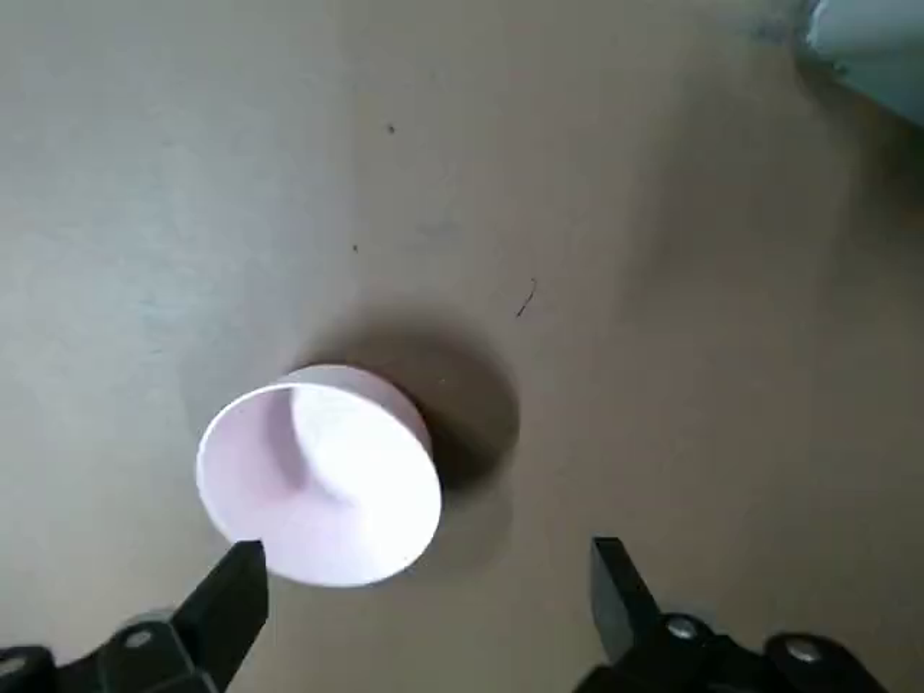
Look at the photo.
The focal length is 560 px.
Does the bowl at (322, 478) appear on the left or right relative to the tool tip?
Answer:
That's left.
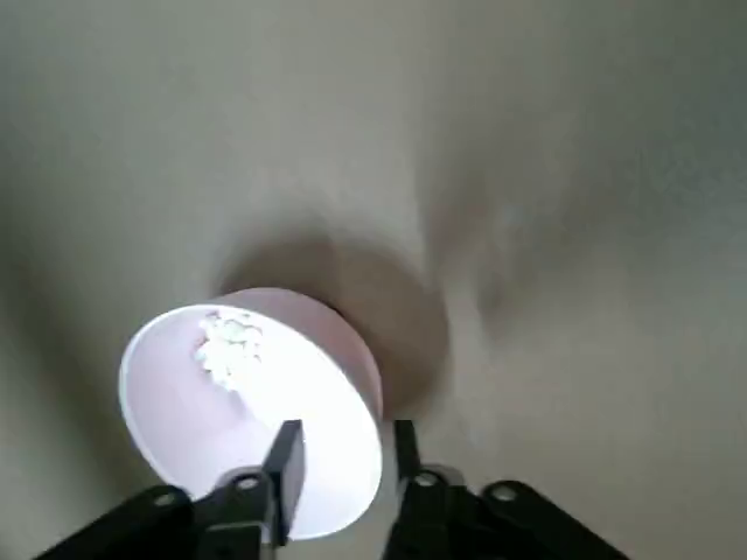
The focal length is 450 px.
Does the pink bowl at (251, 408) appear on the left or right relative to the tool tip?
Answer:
That's left.
